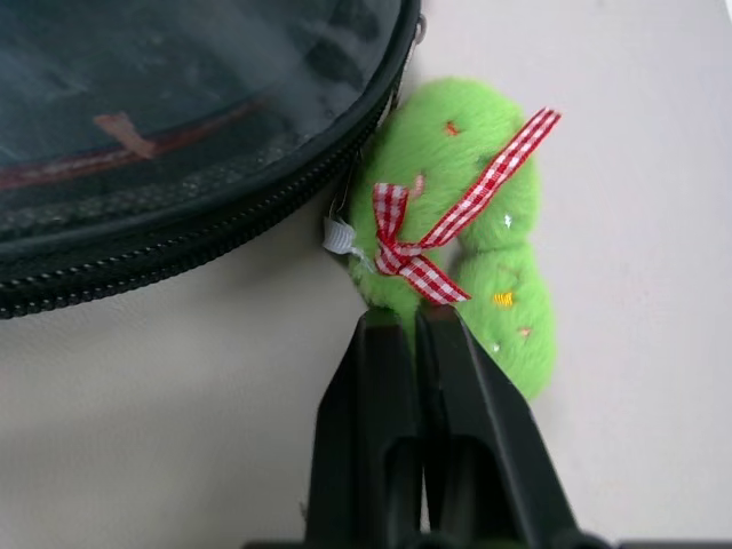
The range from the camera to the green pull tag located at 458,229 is 9.4 centimeters.
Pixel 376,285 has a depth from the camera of 10.4 centimeters.
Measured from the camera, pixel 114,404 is 9.0 centimeters away.
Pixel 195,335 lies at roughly 9.7 centimeters from the camera.
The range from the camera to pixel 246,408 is 9.8 centimeters.
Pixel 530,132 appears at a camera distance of 10.7 centimeters.
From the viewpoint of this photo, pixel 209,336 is 9.8 centimeters away.
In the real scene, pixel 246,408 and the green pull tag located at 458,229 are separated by 5.9 centimeters, point to point.
